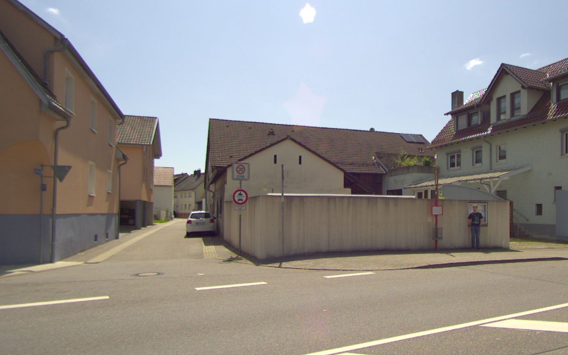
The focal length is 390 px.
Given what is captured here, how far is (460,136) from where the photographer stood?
2791cm

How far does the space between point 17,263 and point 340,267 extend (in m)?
9.45

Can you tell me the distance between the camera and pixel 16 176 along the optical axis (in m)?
12.8

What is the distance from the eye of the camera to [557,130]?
21.3 metres

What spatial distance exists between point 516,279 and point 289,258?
6.29 metres

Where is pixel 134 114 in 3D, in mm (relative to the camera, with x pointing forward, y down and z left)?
(38753, -5551, 13814)

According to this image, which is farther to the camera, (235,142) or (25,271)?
(235,142)

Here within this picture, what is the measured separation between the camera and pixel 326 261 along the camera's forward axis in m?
11.2

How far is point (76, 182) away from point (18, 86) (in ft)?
16.4

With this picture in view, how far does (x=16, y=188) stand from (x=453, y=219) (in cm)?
1500

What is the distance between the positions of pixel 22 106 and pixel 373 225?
11549 millimetres

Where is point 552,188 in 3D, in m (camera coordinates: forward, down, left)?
(21.45, 0.58, -15.71)

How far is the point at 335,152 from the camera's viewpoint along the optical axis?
3586cm

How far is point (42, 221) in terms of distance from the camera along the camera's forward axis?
1330 centimetres

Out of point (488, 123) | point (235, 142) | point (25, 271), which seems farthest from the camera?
point (235, 142)

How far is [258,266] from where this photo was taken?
35.4 ft

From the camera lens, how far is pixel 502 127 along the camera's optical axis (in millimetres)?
24384

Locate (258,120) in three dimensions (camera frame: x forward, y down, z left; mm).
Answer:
(39736, -5404, 2422)

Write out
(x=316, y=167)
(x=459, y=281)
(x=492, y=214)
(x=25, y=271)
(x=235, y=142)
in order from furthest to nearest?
(x=235, y=142) → (x=316, y=167) → (x=492, y=214) → (x=25, y=271) → (x=459, y=281)

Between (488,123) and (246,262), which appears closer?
(246,262)

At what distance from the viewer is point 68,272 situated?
9.98 metres

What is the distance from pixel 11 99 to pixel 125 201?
31.5 meters

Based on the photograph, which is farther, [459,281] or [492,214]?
[492,214]
